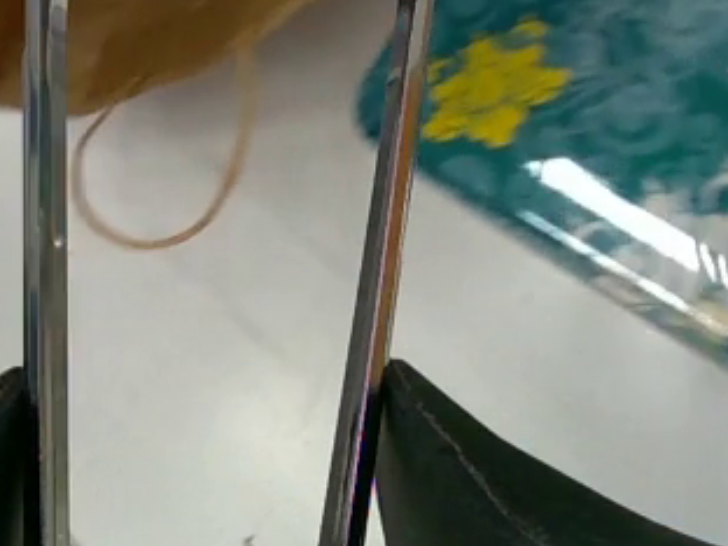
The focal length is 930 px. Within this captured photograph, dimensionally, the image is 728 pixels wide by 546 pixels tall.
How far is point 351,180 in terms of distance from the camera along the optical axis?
42.8cm

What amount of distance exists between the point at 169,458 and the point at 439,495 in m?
0.36

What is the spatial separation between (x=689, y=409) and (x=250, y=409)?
0.610ft

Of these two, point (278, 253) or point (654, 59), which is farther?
point (278, 253)

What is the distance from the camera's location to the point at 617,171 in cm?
37.5

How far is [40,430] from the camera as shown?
5.35 inches

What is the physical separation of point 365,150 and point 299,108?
0.147ft

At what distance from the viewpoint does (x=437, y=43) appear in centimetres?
42.3

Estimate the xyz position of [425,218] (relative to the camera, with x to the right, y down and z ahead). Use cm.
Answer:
(2.6, -2.4, 40.8)

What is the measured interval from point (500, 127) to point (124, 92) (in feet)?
0.54

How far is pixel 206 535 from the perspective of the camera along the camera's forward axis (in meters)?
0.42

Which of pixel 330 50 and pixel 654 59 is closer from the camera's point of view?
pixel 654 59

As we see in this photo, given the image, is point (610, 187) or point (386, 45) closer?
point (610, 187)

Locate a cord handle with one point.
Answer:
[169, 185]

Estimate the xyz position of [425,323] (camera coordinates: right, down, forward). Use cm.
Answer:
(2.5, 2.1, 39.8)

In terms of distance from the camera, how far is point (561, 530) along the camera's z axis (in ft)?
0.27

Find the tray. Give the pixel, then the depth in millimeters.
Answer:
(586,1), 396 millimeters

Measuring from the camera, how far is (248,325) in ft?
1.43

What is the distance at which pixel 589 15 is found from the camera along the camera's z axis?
394 mm
